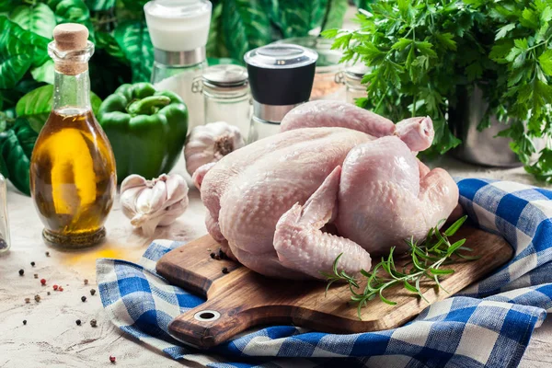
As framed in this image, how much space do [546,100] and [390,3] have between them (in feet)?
1.68

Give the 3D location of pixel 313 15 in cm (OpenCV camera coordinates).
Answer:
(14, -64, 323)

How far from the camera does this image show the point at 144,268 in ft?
6.00

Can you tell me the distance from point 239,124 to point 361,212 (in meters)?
0.98

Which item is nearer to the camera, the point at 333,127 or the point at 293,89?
the point at 333,127

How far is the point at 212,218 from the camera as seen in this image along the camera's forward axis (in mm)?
1795

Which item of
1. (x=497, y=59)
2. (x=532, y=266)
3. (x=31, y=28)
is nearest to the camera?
(x=532, y=266)

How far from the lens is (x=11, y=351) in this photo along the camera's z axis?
1.59 meters

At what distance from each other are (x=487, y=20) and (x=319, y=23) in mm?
1214

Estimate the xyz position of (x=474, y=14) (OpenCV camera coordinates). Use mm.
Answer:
(498, -427, 2127)

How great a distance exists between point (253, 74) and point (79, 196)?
1.85 feet

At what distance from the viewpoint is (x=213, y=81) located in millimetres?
2436

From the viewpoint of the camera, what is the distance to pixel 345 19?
3.68 m

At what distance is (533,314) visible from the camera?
1450mm

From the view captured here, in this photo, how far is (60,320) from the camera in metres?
1.71

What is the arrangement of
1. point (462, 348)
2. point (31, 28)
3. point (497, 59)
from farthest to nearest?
point (31, 28), point (497, 59), point (462, 348)

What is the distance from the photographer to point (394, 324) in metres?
1.55

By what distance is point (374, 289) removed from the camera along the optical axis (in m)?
1.58

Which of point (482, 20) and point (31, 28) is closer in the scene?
point (482, 20)

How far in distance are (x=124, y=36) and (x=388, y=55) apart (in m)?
1.16

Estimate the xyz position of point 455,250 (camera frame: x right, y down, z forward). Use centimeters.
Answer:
(38, 14, 178)

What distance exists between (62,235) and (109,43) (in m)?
1.05
